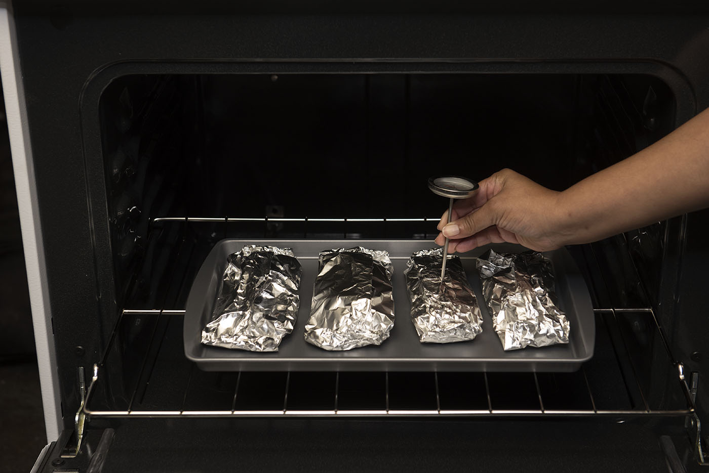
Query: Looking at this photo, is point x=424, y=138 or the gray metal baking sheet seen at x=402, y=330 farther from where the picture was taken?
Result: point x=424, y=138
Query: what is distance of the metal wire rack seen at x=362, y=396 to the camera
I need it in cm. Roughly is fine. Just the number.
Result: 119
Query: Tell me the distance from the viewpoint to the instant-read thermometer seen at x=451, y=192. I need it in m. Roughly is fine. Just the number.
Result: 1.05
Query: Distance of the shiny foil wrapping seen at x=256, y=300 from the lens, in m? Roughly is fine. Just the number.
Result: 1.12
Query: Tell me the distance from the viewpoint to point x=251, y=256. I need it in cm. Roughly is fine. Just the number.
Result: 121
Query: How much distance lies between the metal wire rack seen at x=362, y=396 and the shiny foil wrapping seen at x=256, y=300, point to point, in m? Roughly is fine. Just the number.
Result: 0.17
